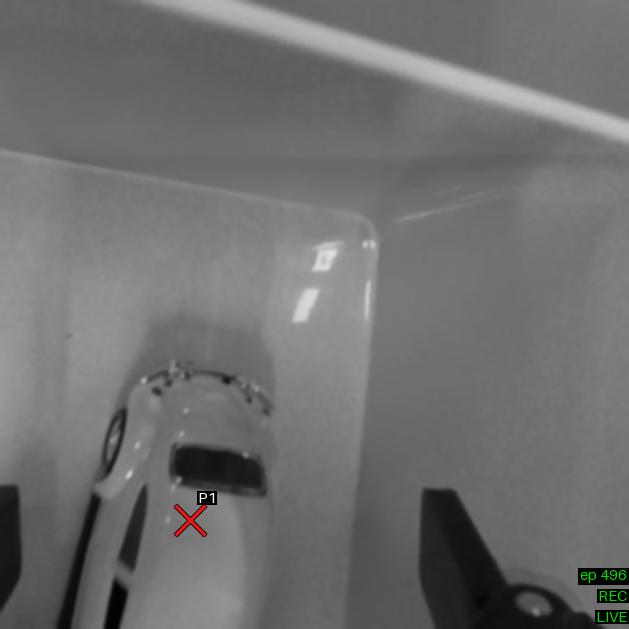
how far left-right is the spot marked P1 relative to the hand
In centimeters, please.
0.7 cm left.
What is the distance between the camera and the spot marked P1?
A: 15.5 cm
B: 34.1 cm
A
